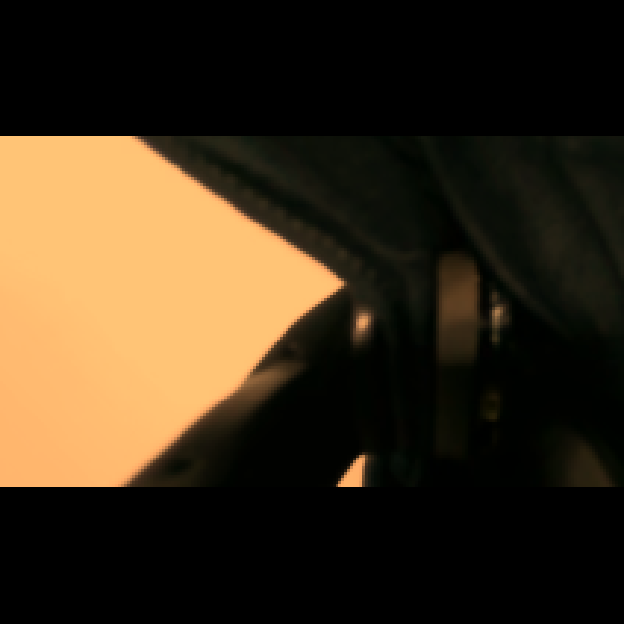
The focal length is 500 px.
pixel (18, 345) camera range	180 mm.
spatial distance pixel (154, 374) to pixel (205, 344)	21 mm.
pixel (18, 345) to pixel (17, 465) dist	56 mm.
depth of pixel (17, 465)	210 mm.
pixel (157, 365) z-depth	158 mm.
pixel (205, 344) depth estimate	149 mm.
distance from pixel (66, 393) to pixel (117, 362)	27 mm.
